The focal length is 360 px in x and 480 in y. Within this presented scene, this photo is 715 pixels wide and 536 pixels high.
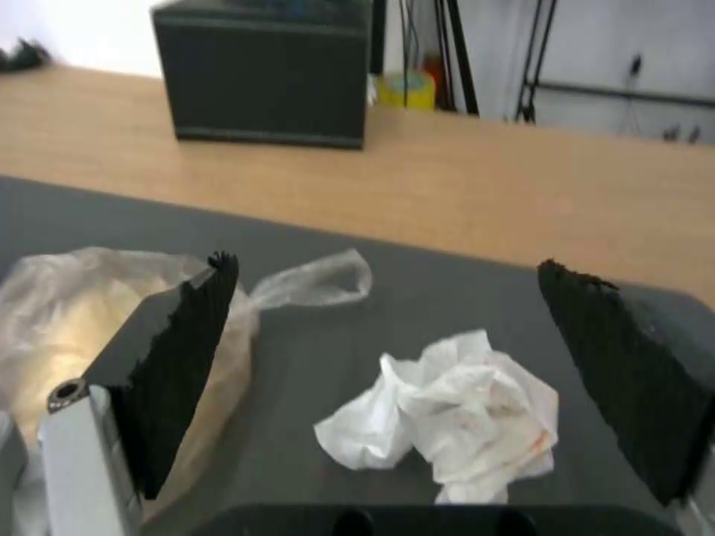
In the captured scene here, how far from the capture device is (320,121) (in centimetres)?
35.8

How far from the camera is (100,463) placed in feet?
0.200

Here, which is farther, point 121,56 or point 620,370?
point 121,56

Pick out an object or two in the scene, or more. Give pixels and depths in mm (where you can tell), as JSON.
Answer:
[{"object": "crumpled white tissue", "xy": [454, 412], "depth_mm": 142}, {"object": "small knotted clear bag", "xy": [90, 314]}, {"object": "black tissue box", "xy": [264, 69], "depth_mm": 337}]

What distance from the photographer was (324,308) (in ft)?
0.767

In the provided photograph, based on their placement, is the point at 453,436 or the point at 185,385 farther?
the point at 453,436

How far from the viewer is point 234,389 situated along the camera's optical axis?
7.16 inches

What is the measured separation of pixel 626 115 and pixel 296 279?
296.3 centimetres

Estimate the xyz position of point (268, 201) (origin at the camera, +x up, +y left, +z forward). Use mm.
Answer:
(43, 78, 313)

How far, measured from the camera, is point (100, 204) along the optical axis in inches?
11.58

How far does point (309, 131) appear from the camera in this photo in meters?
0.363

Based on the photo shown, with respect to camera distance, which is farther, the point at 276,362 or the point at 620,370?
the point at 276,362

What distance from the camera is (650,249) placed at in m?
0.310

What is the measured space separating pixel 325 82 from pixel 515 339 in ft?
0.774

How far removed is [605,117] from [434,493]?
9.620ft

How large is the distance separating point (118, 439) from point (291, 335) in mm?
147

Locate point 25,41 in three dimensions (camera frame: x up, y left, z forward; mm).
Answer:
(248, 489, 529)

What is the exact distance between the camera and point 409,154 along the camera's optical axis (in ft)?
1.270
